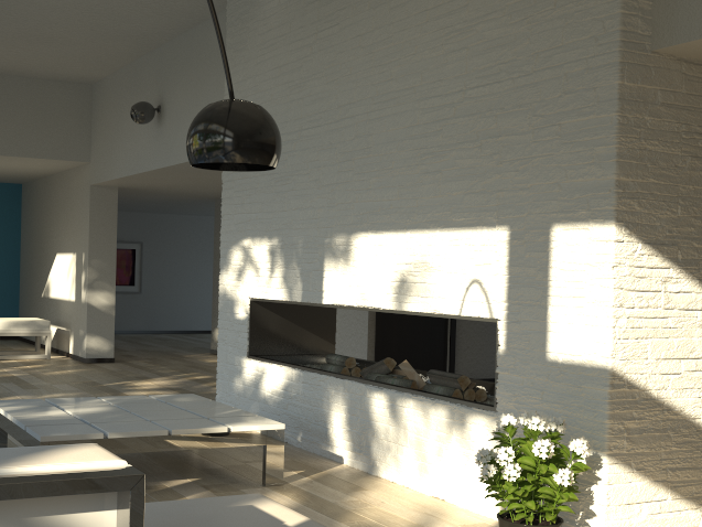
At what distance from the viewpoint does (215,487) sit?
4708 mm

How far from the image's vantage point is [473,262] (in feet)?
14.8

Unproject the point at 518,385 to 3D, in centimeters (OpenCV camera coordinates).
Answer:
(71, 52, 425)

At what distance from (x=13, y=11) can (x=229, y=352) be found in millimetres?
3251

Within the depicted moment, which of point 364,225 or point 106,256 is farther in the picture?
point 106,256

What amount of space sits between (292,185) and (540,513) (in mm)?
2996

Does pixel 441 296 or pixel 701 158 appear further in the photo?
pixel 441 296

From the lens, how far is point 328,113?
18.7 ft

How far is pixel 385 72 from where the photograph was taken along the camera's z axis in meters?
5.20

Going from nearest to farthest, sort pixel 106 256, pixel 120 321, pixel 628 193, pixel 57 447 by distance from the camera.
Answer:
pixel 57 447, pixel 628 193, pixel 106 256, pixel 120 321

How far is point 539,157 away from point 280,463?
194 cm

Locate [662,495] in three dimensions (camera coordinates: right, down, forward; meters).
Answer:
(1.23, 0.92, 3.96)

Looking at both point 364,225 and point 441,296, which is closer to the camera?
point 441,296

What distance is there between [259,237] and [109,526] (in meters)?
4.52

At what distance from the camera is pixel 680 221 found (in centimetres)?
399

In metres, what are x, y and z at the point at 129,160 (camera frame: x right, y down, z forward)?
(-2.14, -1.00, 9.35)

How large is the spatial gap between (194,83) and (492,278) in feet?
14.1

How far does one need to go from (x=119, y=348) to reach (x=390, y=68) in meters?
8.30

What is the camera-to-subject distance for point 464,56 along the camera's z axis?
463 cm

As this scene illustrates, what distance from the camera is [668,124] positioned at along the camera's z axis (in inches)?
156

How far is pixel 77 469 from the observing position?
1981mm

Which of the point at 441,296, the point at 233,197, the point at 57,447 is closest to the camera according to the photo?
the point at 57,447

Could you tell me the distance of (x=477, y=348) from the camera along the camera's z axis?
9822 millimetres
